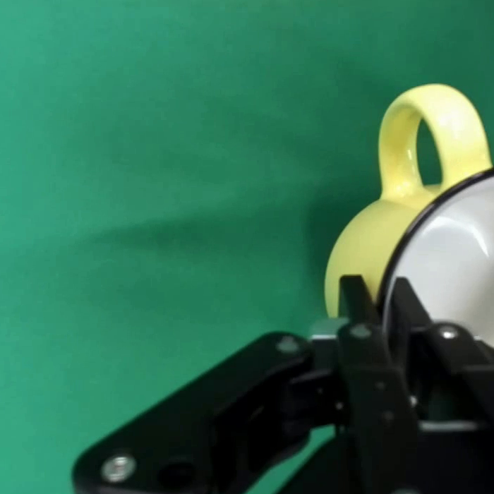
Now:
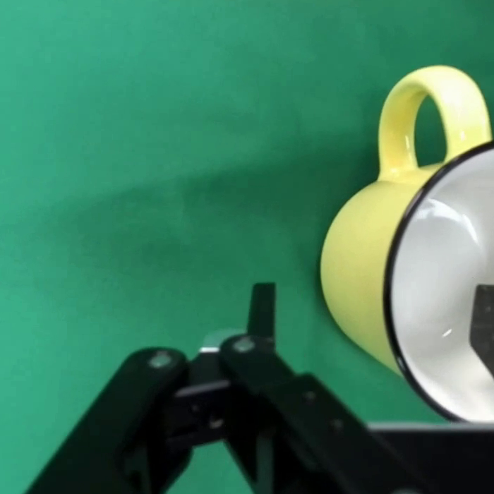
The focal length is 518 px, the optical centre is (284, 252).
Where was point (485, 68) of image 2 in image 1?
hidden
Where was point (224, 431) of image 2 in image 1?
on the gripper
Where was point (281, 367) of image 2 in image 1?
on the gripper
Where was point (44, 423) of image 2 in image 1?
[17, 436]
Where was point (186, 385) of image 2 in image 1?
on the gripper
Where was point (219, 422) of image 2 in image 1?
on the gripper
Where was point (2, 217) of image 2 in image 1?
out of view
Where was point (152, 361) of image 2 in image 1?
on the gripper
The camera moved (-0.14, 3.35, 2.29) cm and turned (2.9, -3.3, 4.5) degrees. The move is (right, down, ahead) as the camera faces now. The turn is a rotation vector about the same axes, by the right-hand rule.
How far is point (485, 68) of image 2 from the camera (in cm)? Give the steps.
In image 1: hidden, so can't triangulate
Estimated depth ≈ 24.6 cm
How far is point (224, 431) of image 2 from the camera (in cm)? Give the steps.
In image 1: it moves with the camera, so can't triangulate
Estimated depth ≈ 11.8 cm
